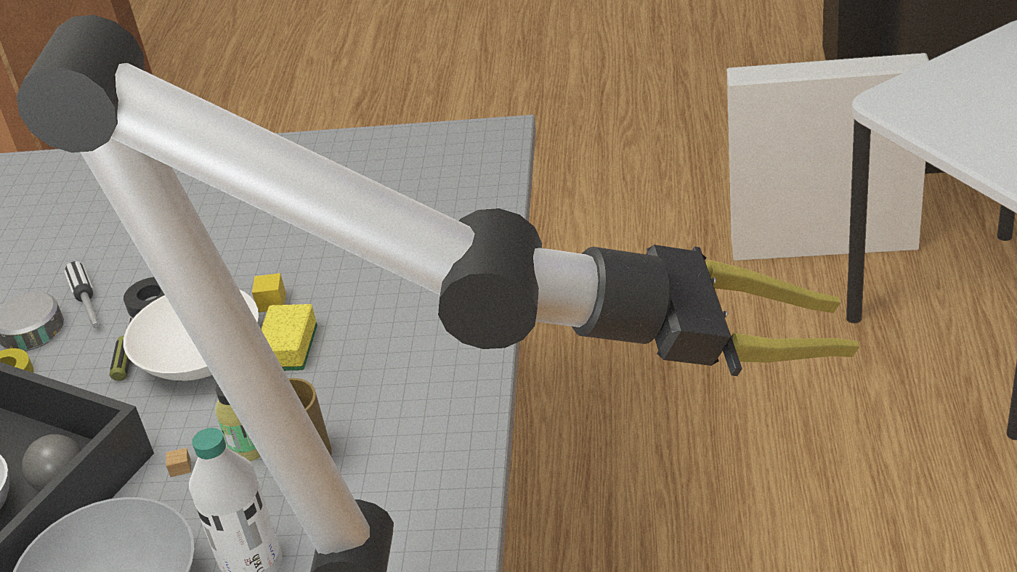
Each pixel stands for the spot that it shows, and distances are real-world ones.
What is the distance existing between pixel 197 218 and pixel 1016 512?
1556mm

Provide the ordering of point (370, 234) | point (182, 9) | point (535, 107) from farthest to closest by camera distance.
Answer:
point (182, 9), point (535, 107), point (370, 234)

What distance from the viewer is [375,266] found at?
1.84 meters

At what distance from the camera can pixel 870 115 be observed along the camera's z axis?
7.358ft

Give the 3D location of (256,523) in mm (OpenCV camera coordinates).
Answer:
(-251, 237, 1395)

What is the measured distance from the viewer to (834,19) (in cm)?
305.8

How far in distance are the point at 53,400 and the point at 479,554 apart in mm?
550

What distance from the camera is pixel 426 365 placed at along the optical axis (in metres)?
1.67

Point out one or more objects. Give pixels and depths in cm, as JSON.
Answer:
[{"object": "screwdriver", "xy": [120, 359], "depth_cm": 171.5}, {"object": "ball", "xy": [47, 459], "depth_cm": 152.9}]

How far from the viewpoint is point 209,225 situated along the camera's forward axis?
1.96 m

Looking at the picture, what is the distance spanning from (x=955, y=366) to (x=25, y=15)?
1904 mm

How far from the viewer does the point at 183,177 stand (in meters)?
2.06

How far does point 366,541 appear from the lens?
125.7cm

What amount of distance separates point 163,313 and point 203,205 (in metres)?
0.28

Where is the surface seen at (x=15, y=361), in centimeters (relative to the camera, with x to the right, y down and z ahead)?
(-61.6, 9.4, 175.0)

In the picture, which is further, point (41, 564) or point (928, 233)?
point (928, 233)

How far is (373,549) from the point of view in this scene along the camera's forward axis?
1.26m

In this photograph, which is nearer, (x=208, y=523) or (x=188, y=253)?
(x=188, y=253)
